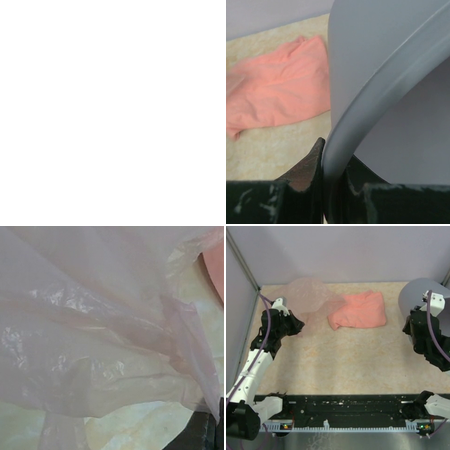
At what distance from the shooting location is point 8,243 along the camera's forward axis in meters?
0.253

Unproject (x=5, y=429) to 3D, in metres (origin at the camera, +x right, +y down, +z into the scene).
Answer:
(-0.077, 0.070, 0.319)

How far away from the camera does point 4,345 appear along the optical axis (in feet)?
0.737

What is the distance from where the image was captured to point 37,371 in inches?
8.67

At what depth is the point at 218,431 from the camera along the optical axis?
0.109 metres

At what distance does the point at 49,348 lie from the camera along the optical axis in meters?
0.220

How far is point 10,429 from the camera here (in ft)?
1.047

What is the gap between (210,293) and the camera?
0.375m

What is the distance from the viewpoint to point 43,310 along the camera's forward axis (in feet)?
0.752

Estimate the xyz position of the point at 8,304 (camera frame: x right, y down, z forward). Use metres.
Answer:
(-0.054, -0.018, 0.233)

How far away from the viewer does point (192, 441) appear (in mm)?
100

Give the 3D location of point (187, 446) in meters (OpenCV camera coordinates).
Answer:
(0.019, 0.028, 0.097)
